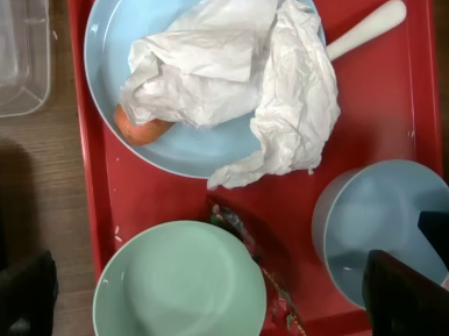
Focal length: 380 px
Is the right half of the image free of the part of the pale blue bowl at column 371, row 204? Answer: no
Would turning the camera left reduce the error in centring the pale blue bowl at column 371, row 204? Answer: no
